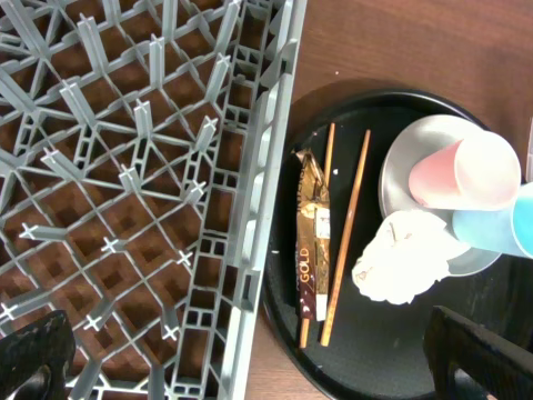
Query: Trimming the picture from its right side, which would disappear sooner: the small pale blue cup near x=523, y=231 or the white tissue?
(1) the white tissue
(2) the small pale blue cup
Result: 2
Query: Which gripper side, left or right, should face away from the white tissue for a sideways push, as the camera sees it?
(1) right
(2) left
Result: 2
